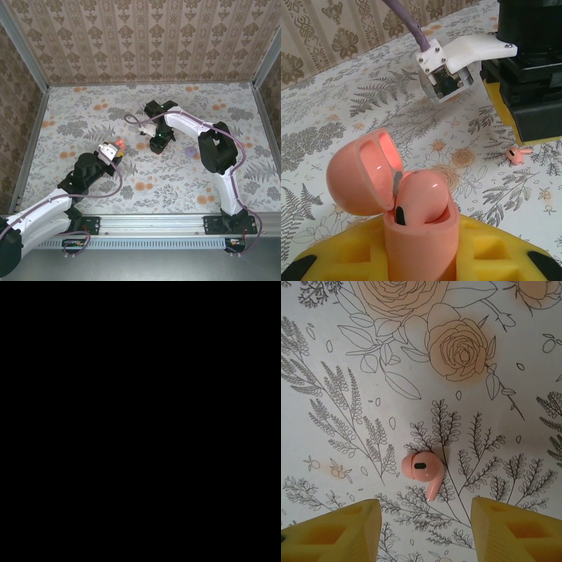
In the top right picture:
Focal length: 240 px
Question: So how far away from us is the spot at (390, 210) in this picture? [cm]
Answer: About 6.6cm from the camera.

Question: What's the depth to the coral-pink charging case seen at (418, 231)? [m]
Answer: Depth: 0.057m.

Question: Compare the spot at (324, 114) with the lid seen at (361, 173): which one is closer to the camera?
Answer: It looks like the lid seen at (361, 173) is nearer.

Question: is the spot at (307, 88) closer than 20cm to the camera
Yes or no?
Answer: No.

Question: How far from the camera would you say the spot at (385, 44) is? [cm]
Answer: It's 57.0cm away.

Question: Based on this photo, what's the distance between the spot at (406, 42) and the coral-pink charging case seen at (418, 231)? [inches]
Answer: Roughly 22.2in in a straight line.

